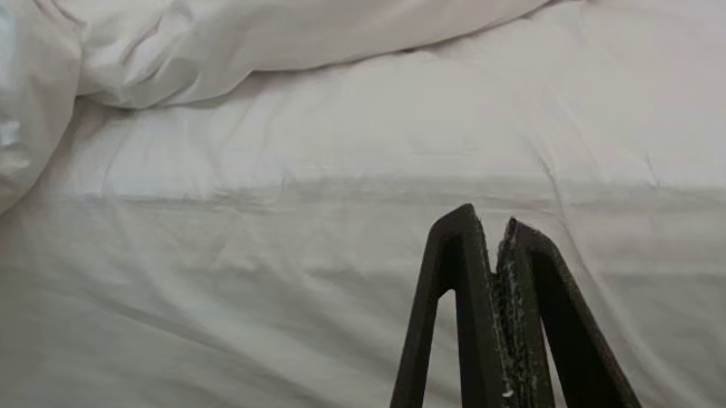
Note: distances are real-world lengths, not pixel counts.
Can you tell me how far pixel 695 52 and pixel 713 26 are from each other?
65 millimetres

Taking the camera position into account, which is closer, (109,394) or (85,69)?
(85,69)

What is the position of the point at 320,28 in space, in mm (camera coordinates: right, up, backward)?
(-27, 118, -510)

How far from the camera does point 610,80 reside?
52.3 centimetres

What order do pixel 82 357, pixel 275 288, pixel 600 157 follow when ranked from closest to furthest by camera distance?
1. pixel 600 157
2. pixel 275 288
3. pixel 82 357

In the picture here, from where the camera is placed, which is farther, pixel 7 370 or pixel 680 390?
pixel 7 370

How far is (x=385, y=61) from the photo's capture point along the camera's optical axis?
1.801 ft

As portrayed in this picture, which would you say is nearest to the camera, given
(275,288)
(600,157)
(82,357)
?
(600,157)

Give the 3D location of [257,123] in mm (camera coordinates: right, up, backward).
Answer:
(-69, 53, -504)

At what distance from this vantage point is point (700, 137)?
460mm

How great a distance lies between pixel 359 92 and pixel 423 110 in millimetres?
49

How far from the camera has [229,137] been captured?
1.644 feet

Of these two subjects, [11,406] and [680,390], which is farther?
[11,406]

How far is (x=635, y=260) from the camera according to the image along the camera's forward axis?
0.449m

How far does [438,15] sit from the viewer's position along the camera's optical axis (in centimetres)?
56.0

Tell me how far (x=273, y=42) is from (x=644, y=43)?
29.6cm

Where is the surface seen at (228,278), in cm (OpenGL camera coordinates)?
(-9.0, -5.2, -49.9)

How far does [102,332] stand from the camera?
0.530 meters

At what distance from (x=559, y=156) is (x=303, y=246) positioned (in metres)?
0.178

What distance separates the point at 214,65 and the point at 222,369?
21.3cm

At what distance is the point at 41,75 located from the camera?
1.496 ft

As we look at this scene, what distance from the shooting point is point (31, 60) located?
44.9 centimetres

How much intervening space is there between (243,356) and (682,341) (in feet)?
1.013
